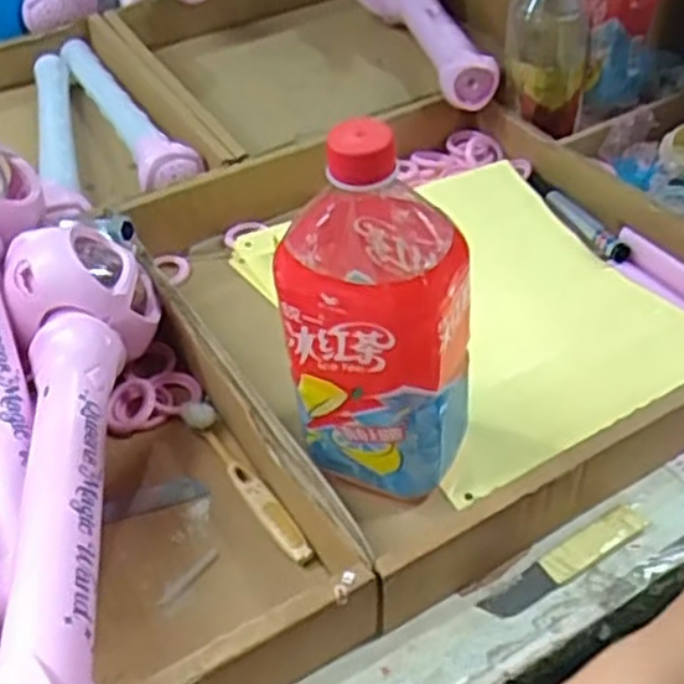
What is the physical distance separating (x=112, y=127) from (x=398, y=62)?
0.295 metres

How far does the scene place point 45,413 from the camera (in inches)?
18.27

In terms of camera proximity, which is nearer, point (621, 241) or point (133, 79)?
point (621, 241)

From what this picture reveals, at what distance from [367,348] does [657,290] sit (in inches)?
11.85

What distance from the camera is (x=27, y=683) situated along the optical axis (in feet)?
1.098

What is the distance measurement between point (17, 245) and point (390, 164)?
265 mm

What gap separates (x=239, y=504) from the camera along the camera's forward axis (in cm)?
50.3

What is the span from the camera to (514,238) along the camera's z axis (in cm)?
65.3

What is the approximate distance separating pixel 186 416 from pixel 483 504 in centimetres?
20.3

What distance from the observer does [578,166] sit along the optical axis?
695mm

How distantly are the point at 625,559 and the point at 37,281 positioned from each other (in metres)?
0.374

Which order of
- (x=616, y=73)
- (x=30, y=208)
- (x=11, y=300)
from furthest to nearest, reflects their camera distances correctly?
1. (x=616, y=73)
2. (x=30, y=208)
3. (x=11, y=300)

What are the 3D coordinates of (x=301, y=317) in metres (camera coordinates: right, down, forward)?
(-0.020, -0.012, 0.424)

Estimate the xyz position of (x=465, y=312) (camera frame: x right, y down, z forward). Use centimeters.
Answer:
(6.3, -1.5, 44.2)

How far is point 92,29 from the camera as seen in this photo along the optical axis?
87.9 centimetres

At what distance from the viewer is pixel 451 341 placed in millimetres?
434

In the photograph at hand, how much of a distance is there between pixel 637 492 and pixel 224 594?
247 mm

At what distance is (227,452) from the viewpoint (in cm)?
53.0

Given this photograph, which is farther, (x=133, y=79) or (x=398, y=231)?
(x=133, y=79)

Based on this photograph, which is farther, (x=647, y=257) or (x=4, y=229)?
(x=647, y=257)

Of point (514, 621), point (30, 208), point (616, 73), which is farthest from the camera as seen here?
point (616, 73)

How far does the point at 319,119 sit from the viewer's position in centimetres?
86.5

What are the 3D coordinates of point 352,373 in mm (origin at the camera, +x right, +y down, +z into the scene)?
(5, 16, 436)
